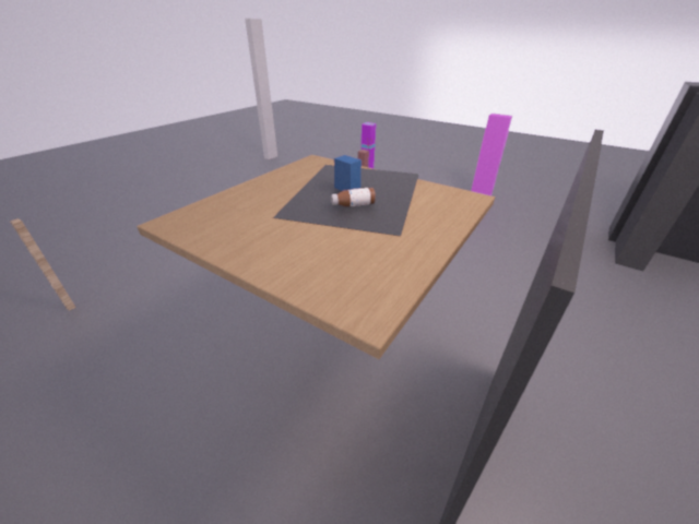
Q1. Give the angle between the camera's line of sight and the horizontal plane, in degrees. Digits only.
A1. 35

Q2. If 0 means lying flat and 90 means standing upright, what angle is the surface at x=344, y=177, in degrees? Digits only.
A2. 90

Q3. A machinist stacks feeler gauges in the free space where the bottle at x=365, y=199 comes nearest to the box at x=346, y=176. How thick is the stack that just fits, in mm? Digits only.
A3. 55

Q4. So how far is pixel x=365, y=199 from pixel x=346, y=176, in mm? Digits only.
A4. 120

